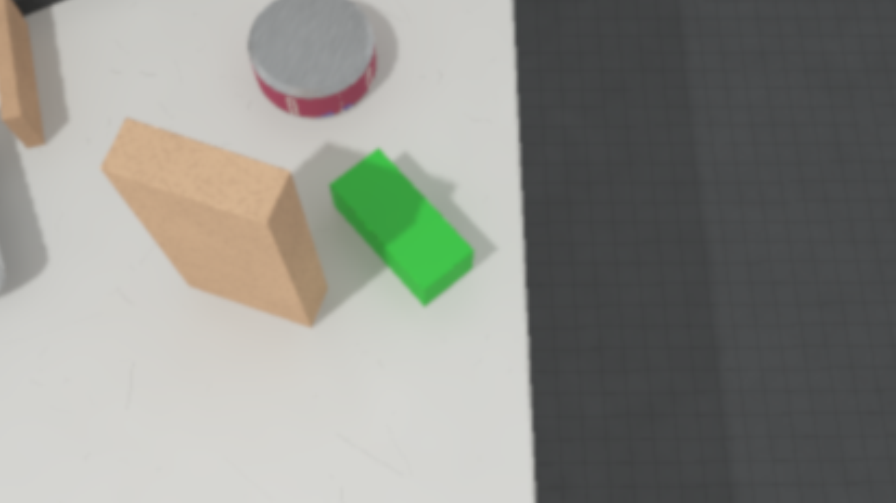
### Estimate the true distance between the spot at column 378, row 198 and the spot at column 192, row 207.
15.8 cm

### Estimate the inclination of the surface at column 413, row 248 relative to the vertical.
90 degrees

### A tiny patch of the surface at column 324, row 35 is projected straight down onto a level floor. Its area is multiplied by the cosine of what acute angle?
0 degrees

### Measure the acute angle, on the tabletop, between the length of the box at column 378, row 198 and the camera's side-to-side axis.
49 degrees

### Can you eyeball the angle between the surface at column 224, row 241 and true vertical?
0 degrees

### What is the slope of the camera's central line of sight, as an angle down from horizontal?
68 degrees

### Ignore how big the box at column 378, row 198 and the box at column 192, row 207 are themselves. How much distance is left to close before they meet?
3.9 cm

